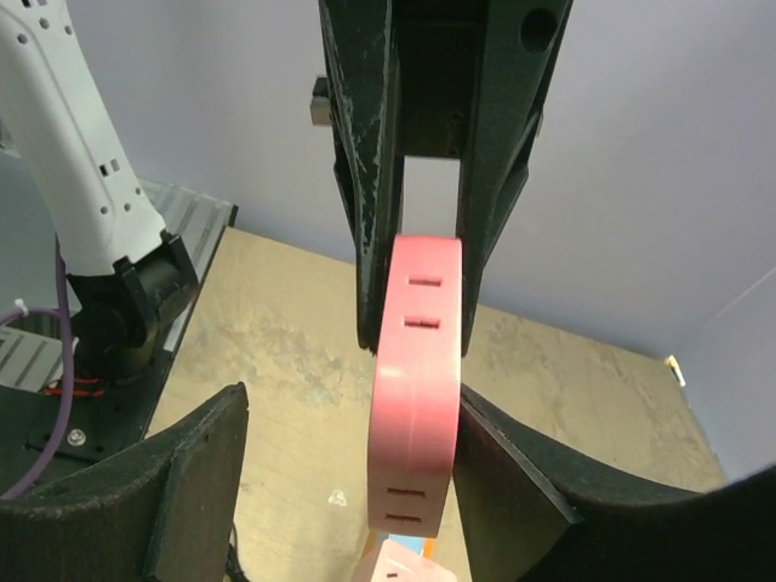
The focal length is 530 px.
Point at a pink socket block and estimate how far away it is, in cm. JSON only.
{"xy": [415, 403], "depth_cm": 9.8}
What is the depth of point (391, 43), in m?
0.13
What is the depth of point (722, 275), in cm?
75.0
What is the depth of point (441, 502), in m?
0.11
